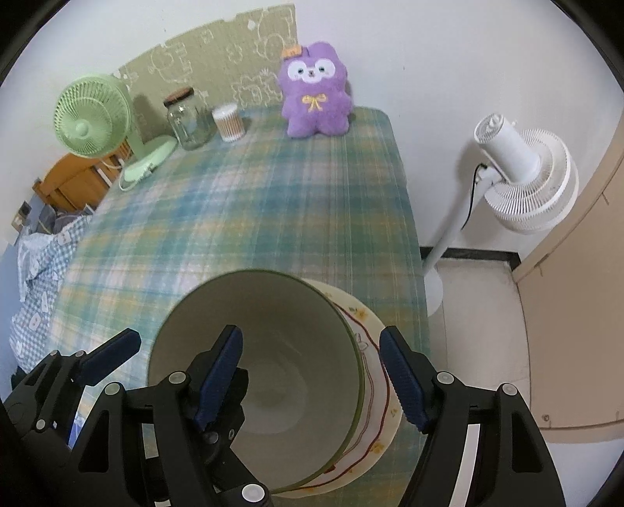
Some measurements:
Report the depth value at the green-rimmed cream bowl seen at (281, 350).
0.149 m.
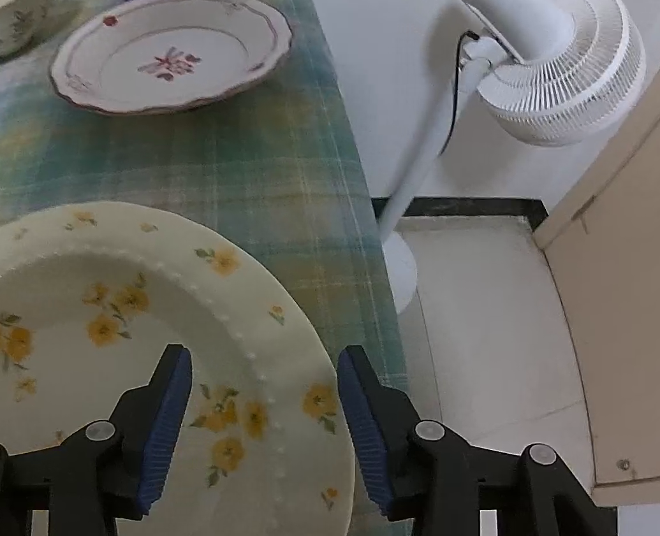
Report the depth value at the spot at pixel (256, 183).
0.214 m.
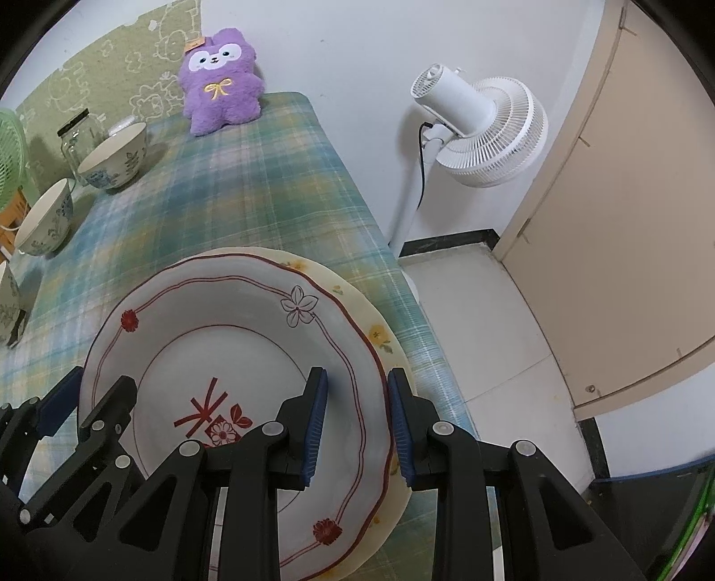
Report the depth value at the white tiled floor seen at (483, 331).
1.020 m.
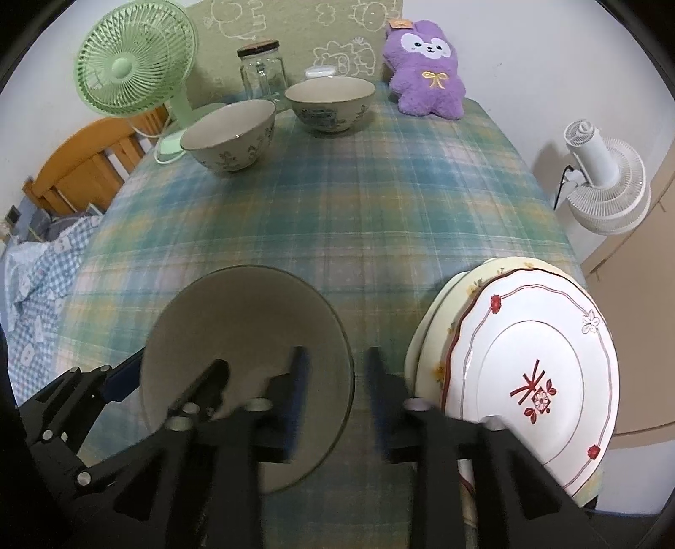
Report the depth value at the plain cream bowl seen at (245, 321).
0.145 m.
